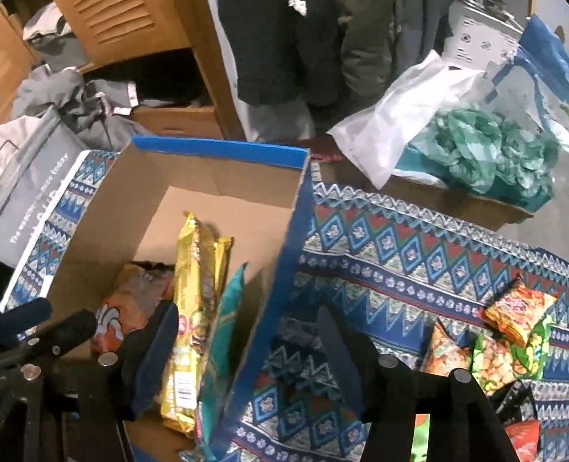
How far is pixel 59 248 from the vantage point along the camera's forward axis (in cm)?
36.7

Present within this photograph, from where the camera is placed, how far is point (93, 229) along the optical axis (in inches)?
10.23

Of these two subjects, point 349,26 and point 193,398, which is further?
point 349,26

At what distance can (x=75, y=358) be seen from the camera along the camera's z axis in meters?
0.222

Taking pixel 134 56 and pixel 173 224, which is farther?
pixel 134 56

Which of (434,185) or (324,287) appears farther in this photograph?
(434,185)

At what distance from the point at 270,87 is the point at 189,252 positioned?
348 mm

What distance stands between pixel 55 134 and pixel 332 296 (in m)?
0.602

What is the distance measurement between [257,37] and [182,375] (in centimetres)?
48.9

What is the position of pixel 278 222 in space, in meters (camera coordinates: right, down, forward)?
(-0.008, -0.011, 0.332)

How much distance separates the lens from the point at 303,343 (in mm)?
259

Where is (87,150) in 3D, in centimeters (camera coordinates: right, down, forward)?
(-41.4, -17.9, 45.5)

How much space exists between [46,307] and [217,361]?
0.135 metres

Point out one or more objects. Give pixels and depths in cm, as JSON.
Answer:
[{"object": "patterned cloth", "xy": [392, 261], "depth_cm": 28.9}, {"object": "teal pack", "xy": [225, 341], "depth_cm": 17.5}, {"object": "gold packs", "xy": [196, 305], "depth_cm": 22.9}]

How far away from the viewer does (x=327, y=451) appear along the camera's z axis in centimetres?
20.2

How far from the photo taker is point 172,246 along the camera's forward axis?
0.337 metres

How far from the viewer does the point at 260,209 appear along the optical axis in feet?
1.127

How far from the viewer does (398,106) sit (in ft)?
1.212
